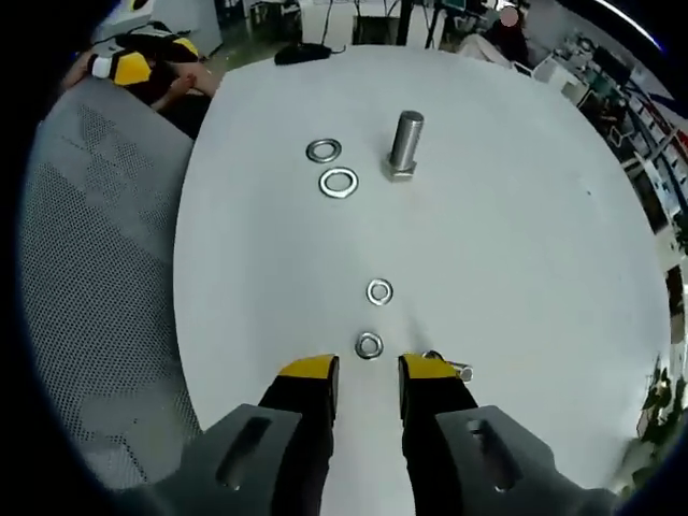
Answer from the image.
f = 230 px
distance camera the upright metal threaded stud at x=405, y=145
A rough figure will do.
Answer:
0.17 m or so.
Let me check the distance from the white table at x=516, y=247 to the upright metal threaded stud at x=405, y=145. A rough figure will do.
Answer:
I'd say 0.14 m.
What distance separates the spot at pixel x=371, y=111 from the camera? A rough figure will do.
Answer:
The depth is 0.24 m.
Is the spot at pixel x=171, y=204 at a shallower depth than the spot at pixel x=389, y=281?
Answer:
No.
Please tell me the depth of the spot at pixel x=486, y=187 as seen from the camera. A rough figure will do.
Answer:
The spot at pixel x=486, y=187 sits about 0.21 m away.
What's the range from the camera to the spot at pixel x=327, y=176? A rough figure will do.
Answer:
The camera is 0.20 m from the spot at pixel x=327, y=176.
